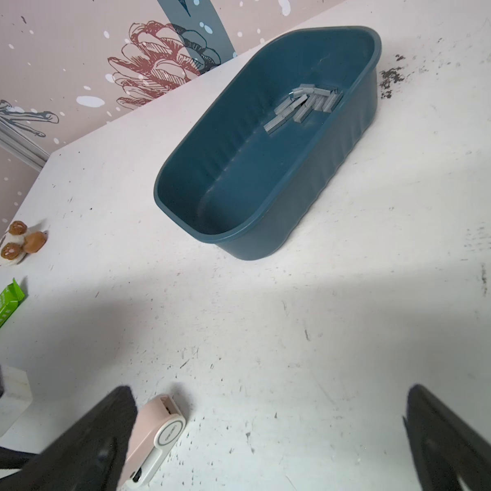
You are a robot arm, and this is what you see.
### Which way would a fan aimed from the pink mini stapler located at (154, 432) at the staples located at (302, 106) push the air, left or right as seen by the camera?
right

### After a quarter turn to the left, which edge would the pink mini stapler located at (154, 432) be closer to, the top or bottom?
bottom

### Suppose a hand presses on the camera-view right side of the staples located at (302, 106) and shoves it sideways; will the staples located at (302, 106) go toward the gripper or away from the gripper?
toward the gripper

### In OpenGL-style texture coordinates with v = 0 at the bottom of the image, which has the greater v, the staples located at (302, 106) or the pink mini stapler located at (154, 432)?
the staples

